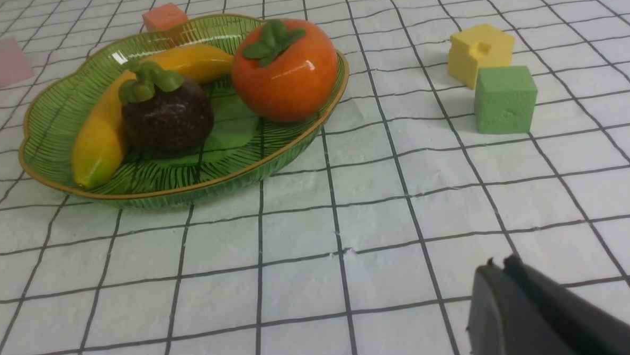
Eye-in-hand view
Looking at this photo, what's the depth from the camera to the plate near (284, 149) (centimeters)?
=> 29.3
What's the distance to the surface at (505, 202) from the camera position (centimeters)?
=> 29.1
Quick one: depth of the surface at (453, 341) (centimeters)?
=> 22.9
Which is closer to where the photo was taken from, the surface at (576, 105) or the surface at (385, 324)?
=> surface at (385, 324)
